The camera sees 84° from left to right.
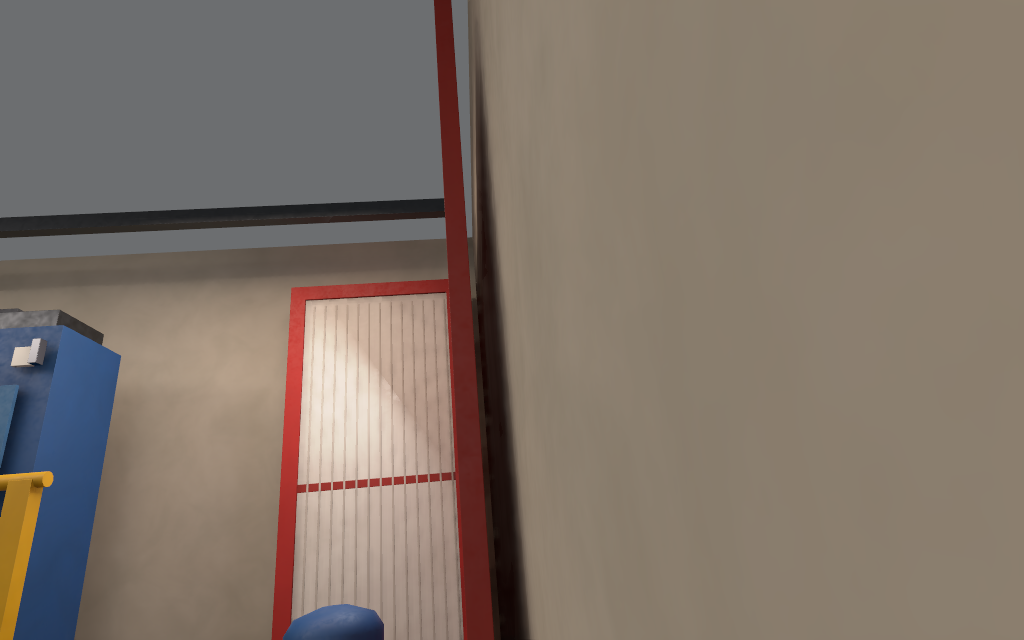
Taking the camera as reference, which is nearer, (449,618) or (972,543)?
(972,543)

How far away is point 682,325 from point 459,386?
1.239m

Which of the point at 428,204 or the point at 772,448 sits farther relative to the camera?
the point at 428,204

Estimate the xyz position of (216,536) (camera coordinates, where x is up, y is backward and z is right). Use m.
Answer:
(-1.395, -3.692, -1.904)

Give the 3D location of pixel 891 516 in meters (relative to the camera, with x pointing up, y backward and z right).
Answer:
(-0.049, -0.142, 0.094)

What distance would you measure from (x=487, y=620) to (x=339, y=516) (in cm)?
250.1

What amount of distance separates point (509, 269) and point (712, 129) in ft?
3.290

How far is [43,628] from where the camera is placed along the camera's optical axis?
277.1 centimetres

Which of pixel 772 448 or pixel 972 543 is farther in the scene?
pixel 772 448

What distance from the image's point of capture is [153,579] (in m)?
3.583

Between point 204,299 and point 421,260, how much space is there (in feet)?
5.350

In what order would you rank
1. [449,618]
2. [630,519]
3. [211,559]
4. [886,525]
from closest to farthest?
[886,525], [630,519], [449,618], [211,559]

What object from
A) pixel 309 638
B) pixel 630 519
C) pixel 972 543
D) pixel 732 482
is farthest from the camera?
pixel 309 638

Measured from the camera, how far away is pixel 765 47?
0.185m

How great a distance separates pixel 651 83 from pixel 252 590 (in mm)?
4130

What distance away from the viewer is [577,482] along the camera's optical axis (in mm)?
571

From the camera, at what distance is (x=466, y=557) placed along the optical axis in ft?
4.366

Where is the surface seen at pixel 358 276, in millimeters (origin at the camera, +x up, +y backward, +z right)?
(335, -4413, -1182)

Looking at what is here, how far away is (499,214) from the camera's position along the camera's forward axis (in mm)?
1421

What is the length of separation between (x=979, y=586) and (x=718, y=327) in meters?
0.126

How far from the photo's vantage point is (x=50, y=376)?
293.7 cm

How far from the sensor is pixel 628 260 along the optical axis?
1.150ft

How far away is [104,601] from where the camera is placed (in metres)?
3.525
